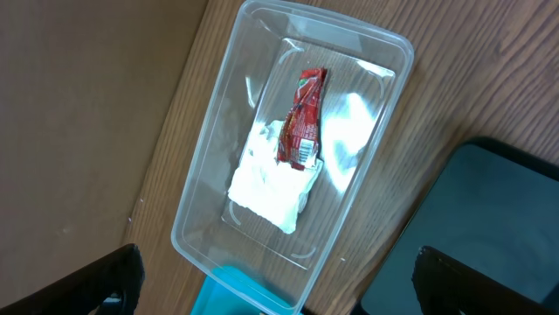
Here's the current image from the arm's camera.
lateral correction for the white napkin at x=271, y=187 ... Left.
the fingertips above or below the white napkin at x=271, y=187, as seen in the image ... Below.
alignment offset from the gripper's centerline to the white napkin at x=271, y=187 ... 10 mm left, 136 mm down.
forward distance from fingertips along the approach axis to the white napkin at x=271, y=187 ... 276 mm.
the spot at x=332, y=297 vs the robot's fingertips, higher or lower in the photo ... Lower.
